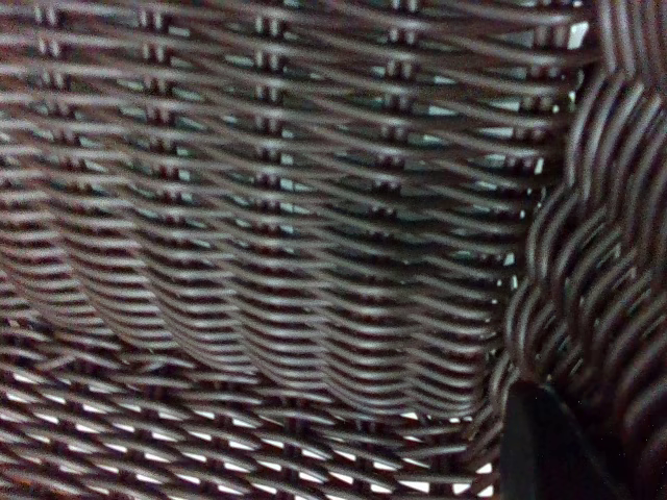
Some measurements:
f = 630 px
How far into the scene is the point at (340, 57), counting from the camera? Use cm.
14.5
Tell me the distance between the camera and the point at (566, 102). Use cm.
13.7
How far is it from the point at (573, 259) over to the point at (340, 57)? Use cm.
6.8
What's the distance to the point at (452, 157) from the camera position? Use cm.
14.9
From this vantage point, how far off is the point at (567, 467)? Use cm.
9.4
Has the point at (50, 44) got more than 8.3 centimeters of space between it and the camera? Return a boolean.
true
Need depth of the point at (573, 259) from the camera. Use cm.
13.3
